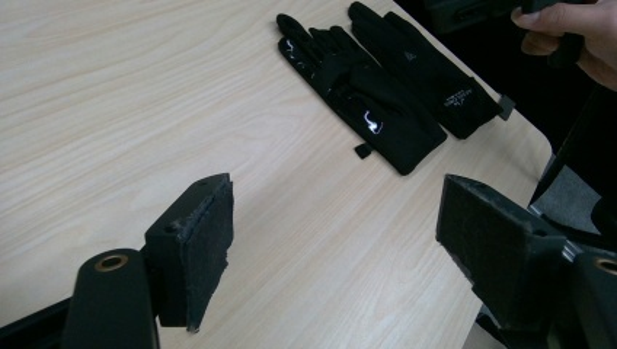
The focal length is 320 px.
(1) Would pixel x=251, y=22 be more than 750 millimetres from the camera in this shot? Answer yes or no.
Solution: no
(2) the depth at pixel x=332, y=183?
Solution: Pixel x=332, y=183 sits about 280 millimetres away.
(3) Camera-to-pixel x=393, y=217 range?
Solution: It's 284 millimetres away.
